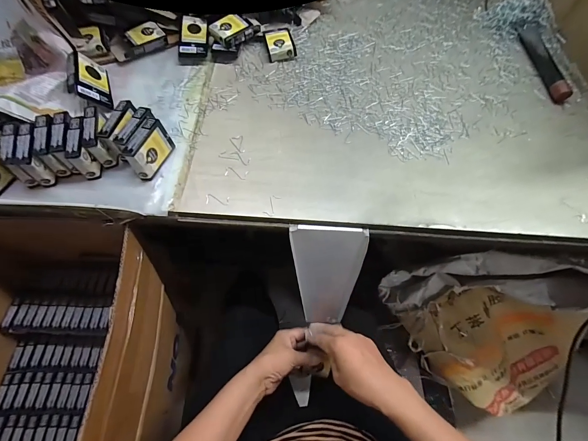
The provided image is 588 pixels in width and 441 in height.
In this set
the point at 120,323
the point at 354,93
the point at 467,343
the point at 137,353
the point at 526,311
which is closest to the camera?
the point at 120,323

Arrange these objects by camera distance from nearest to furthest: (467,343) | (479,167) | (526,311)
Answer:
(479,167)
(467,343)
(526,311)

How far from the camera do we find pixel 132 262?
1.423ft

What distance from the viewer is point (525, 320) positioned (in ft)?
2.74

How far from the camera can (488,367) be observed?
767 mm

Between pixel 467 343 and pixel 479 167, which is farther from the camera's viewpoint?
pixel 467 343

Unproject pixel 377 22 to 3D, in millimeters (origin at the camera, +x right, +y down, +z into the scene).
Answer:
(189, -447, 642)

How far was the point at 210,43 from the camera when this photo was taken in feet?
1.87

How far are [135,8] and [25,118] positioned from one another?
30.2cm

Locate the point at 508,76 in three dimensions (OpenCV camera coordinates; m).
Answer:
(0.430, -0.289, 0.572)

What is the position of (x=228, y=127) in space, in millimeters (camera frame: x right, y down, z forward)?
(-113, -161, 492)

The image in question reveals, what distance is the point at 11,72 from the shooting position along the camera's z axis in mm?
523

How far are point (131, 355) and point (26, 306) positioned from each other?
0.39 metres

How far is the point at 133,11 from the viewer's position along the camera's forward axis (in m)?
0.55

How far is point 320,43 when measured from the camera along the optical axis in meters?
0.60

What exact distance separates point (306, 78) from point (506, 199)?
0.41m

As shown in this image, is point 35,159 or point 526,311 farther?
point 526,311

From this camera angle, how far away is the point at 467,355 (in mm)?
749

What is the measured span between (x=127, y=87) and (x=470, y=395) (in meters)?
1.10

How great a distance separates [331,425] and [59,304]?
602 millimetres

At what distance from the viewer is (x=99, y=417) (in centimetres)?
34.0

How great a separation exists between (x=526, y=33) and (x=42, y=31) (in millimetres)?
930

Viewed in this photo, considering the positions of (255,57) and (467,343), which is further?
(467,343)
